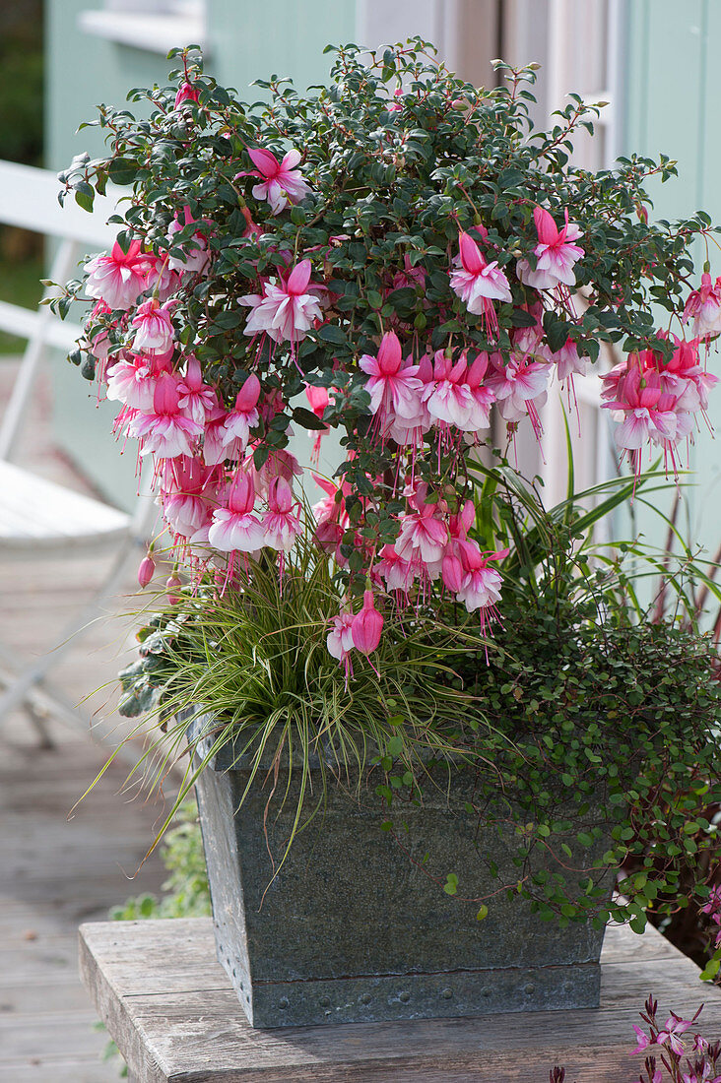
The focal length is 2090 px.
camera range to the pink fuchsia flower seen at (480, 284): 1.5 m.
the metal planter depth (from camera): 1.7 m.
distance from camera to the surface at (476, 366): 1.5 m.
